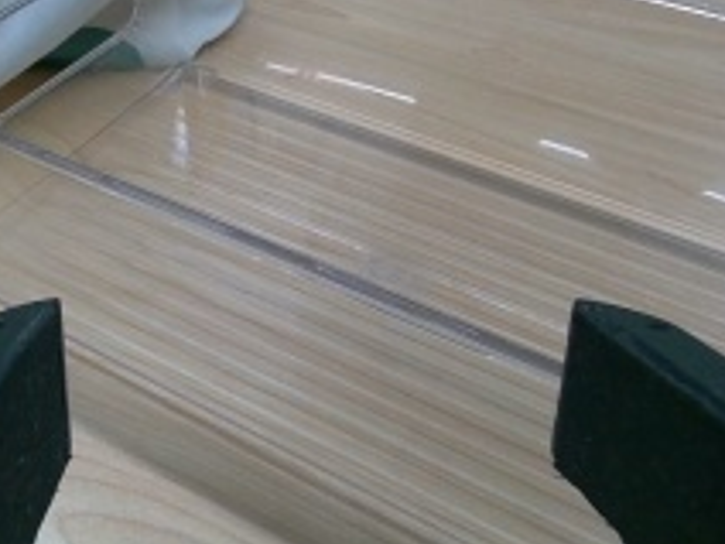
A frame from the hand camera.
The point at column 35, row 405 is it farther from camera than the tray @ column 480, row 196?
nope
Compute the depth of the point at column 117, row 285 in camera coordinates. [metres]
0.233 metres
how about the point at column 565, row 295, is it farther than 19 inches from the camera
nope
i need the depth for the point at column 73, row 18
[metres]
0.268 metres
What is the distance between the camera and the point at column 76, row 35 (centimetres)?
29.8 centimetres
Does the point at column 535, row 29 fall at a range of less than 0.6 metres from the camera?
yep
